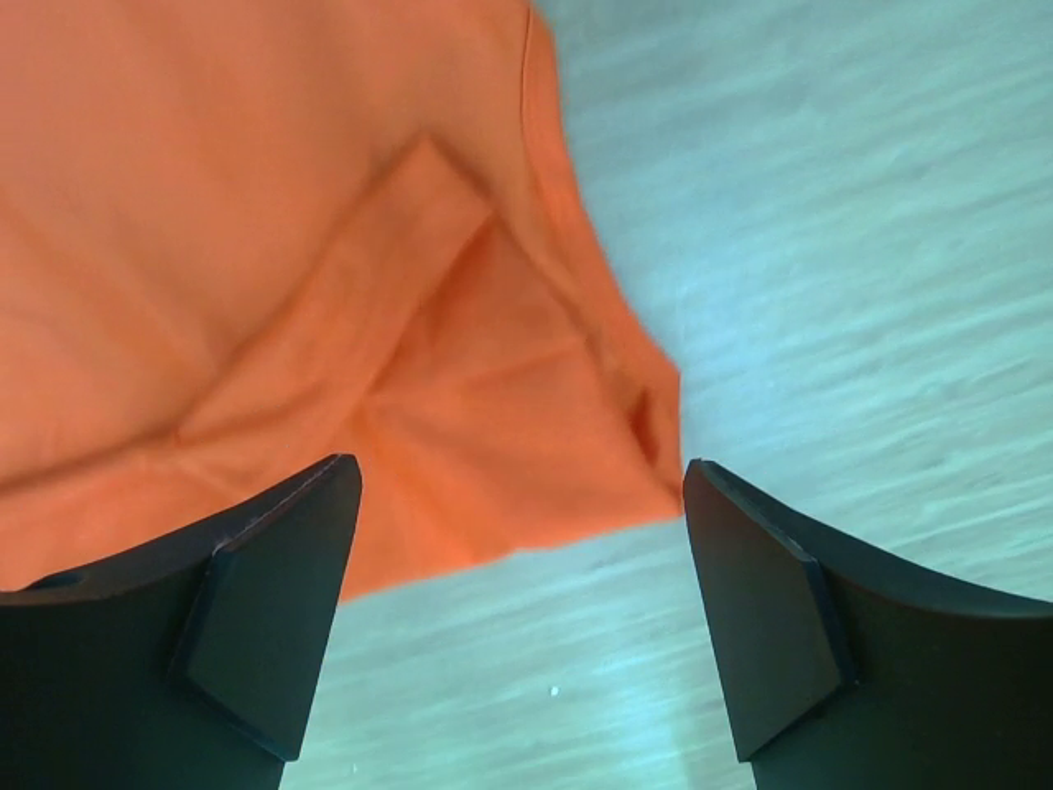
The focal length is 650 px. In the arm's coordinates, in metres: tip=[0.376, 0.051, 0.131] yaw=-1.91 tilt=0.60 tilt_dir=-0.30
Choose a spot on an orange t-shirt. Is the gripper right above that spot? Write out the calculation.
Orange t-shirt: pixel (298, 247)
Spot straight below the gripper: (528, 362)
Gap right in the picture ≈ -0.089 m
Gap up in the picture ≈ 0.045 m
Picture right, in the arm's axes = (cos(yaw), sin(yaw)) = (cos(-1.91), sin(-1.91)) = (-0.333, -0.943)
Picture up, in the arm's axes = (-sin(yaw), cos(yaw)) = (0.943, -0.333)
Move = gap right * picture right + gap up * picture up = -0.089 * (-0.333, -0.943) + 0.045 * (0.943, -0.333) = (0.072, 0.069) m
New position = tip + move = (0.376, 0.051) + (0.072, 0.069) = (0.448, 0.120) m
Length of the move = sqrt(0.072^2 + 0.069^2) = 0.100 m
Lined up (within 0.02 m)? 0.100 >= 0.02, so no
